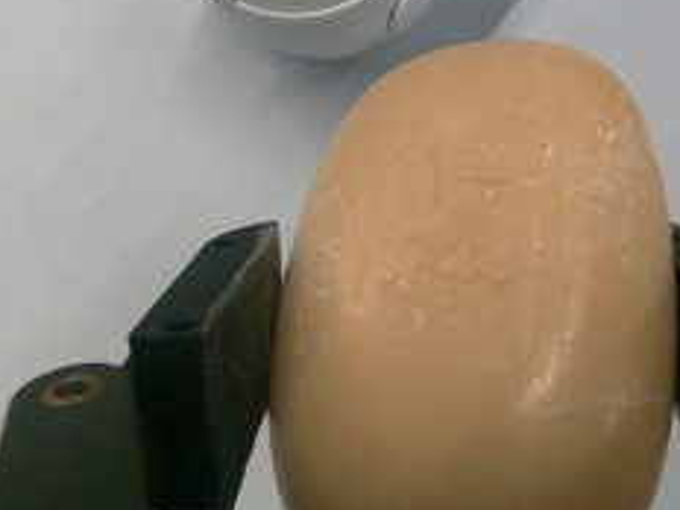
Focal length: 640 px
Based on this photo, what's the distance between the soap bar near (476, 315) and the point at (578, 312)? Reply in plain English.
It comes to 1.3 centimetres.

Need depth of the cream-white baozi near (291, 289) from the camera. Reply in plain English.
There isn't a cream-white baozi in this view.

